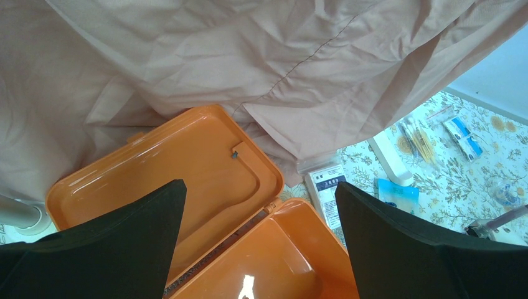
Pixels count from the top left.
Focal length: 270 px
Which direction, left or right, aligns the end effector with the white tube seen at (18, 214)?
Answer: left
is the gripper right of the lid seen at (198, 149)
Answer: yes
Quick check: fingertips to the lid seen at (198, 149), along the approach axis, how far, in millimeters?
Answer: approx. 133mm
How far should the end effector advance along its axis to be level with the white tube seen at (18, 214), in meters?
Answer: approx. 0.042m
